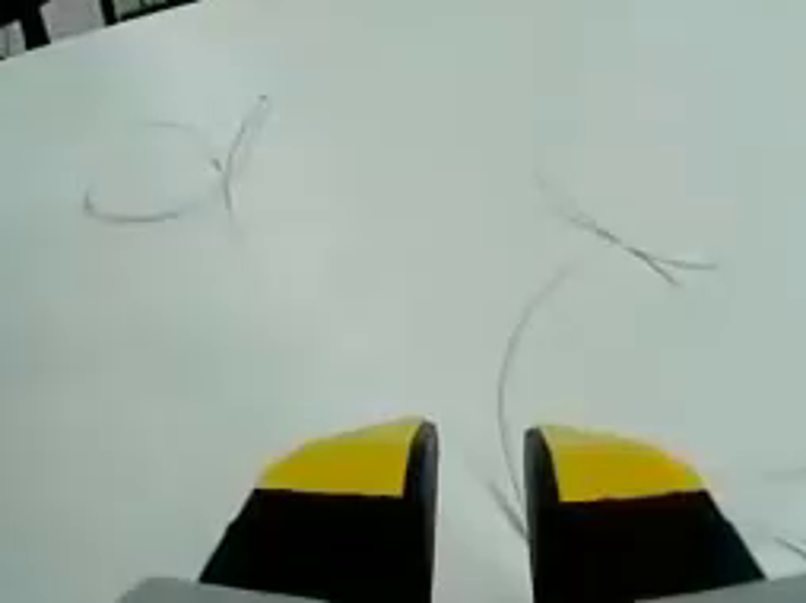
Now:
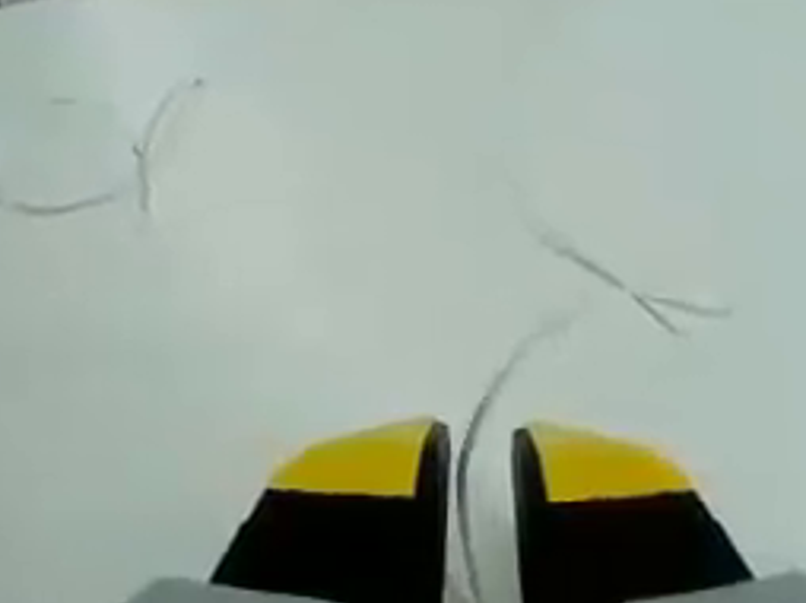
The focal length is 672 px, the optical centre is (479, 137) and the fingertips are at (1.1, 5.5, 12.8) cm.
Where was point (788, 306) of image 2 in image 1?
[777, 263]
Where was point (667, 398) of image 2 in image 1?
[663, 344]
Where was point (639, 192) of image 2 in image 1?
[647, 172]
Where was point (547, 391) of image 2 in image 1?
[556, 355]
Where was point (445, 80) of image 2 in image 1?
[478, 85]
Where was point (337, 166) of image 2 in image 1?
[388, 168]
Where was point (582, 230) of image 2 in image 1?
[595, 208]
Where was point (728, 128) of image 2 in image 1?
[732, 111]
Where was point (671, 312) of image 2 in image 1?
[670, 273]
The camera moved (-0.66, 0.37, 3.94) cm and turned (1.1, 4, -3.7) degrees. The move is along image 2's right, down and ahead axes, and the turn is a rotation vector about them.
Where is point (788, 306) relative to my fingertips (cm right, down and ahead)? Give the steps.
Match in image 1: (777, 263)
Lens distortion: noticeable, but triangulation still works here
Without the rotation = (777, 263) rotated by (-1.1, -4, 3.7) degrees = (715, 290)
Disparity in x = 715 - 788 = -73 px
Pixels from centre = 715 - 479 = 236 px
Depth = (focal length * move right - pixels from centre * move ahead) / disparity = (672 * (-0.66) - 236 * 3.94) / (-73) = (-443.52 - 929.84) / (-73) = -1373.36 / (-73) = 18.8 cm
Right of the camera: about 9.6 cm
Down from the camera: about 5.2 cm
From the fingertips = (right, down, depth) - fingertips = (9.6, 5.2, 18.8) - (1.1, 5.5, 12.8) = (8.5, -0.3, 6.0) cm
Between the fingers? no
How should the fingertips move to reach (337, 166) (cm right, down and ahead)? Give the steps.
Match in image 1: (388, 168)
Lens distortion: small
Without the rotation = (388, 168) rotated by (-1.1, -4, 3.7) degrees = (337, 174)
Disparity in y = 174 - 166 = 8 px, too small to triangulate
Estimated depth: about 24.0 cm
Right of the camera = (x - centre x) * depth / focal length = (337 - 479) * 24.0 / 672 = -5.1 cm
Down from the camera = (y - centre y) * depth / focal length = (166 - 137) * 24.0 / 672 = 1.0 cm
From the fingertips = (right, down, depth) - fingertips = (-5.1, 1.0, 24.0) - (1.1, 5.5, 12.8) = (-6.2, -4.5, 11.2) cm
Between the fingers? no
